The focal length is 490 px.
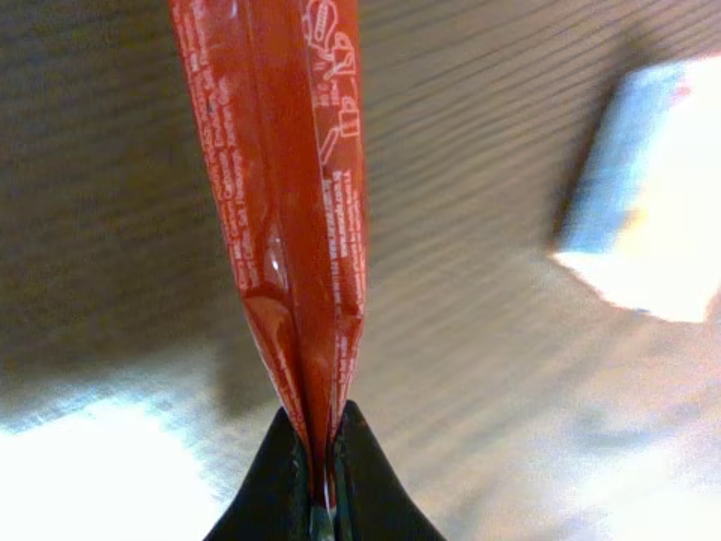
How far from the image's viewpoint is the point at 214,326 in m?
0.122

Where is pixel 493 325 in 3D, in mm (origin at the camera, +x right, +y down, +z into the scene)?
(45, 19, 173)

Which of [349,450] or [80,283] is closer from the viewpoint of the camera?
[349,450]

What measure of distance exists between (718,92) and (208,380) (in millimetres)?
184

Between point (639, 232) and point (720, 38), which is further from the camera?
point (720, 38)

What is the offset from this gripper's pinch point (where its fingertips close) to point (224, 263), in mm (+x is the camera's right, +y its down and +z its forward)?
(-24, -36, 27)

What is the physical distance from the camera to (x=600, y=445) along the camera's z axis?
0.216 m

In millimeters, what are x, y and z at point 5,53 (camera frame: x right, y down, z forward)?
(-72, -44, 91)

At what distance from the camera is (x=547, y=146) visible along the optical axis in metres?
0.175

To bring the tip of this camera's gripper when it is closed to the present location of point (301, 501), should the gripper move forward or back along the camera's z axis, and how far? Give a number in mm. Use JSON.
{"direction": "back", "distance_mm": 23}

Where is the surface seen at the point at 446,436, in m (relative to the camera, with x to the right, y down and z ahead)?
(0.029, 0.056, 0.169)

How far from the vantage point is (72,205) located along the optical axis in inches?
3.97

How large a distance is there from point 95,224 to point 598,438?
209 mm

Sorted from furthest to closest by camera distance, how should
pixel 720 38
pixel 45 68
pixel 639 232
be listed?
pixel 720 38 → pixel 639 232 → pixel 45 68

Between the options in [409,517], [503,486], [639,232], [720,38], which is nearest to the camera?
[409,517]

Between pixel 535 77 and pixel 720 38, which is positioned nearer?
pixel 535 77

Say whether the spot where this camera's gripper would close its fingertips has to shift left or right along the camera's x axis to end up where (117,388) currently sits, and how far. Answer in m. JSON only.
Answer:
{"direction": "left", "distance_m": 0.048}

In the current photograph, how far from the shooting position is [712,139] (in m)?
0.174

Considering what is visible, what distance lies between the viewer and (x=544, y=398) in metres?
0.193

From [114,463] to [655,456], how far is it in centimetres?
23.6

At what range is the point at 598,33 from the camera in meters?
0.180

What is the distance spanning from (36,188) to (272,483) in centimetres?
8.0

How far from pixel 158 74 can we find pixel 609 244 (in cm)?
14.4

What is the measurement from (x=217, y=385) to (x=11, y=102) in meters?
0.080

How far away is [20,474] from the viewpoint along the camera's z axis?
102 millimetres

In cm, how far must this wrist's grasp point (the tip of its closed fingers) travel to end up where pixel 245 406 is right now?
4.0

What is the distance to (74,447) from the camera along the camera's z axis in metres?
0.108
